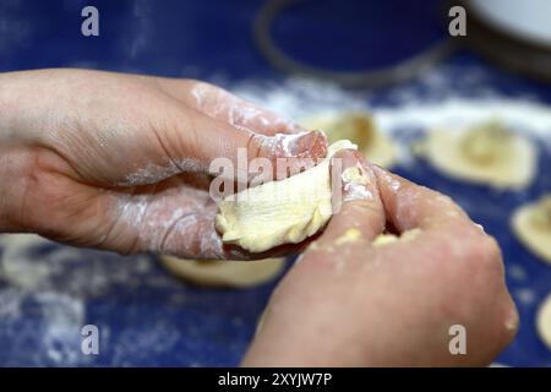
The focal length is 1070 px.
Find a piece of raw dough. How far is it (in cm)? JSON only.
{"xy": [279, 208], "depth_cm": 39.7}
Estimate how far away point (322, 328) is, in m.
0.323
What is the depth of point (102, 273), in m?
0.528
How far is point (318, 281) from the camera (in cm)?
33.3
